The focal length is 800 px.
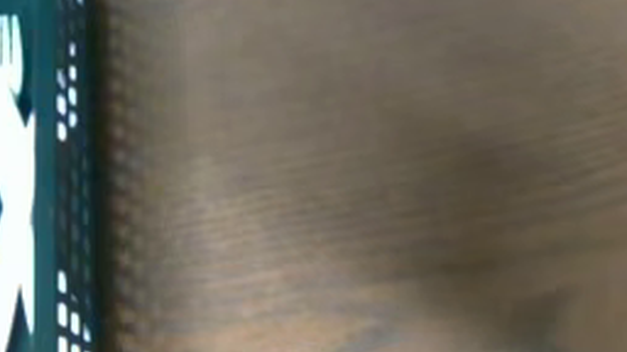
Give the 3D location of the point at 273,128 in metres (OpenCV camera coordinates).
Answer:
(-0.018, -0.022, 0.372)

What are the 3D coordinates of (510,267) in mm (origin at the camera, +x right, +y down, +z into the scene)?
(85, 39, 334)

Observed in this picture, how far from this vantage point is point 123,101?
0.387m

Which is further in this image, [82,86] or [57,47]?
[82,86]

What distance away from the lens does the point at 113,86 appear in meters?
0.390

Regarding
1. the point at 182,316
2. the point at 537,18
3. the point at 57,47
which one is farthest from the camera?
the point at 537,18

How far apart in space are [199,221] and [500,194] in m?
0.134

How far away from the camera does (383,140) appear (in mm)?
363

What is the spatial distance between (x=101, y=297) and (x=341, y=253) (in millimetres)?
103

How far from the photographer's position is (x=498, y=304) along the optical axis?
12.97 inches

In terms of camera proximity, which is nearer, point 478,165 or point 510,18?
point 478,165

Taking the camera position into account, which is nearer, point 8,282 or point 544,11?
point 8,282

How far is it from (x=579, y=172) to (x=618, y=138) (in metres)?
0.026

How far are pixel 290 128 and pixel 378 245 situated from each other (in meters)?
0.070

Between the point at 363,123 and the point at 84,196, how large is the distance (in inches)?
4.93

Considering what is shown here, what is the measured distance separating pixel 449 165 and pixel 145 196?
0.137 m

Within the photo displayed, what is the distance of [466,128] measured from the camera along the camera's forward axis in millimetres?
361

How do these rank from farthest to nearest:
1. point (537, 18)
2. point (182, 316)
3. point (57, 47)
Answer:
point (537, 18), point (182, 316), point (57, 47)

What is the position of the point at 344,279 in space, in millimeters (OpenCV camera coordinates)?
(14, 44, 342)

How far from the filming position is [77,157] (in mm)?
339

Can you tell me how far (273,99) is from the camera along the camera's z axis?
0.378 metres

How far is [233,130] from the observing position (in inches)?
14.72

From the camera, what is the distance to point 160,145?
1.232ft
